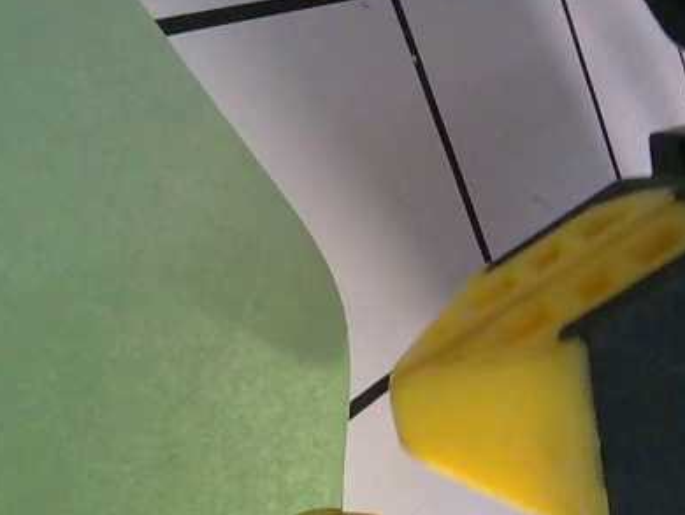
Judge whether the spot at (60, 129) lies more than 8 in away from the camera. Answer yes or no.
No.
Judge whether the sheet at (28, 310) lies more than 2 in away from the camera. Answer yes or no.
Yes.
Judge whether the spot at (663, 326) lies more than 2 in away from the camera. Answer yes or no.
Yes.
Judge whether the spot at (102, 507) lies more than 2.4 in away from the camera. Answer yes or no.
Yes.
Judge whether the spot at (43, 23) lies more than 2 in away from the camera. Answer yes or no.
Yes.
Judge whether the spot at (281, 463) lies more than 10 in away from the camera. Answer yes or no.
No.
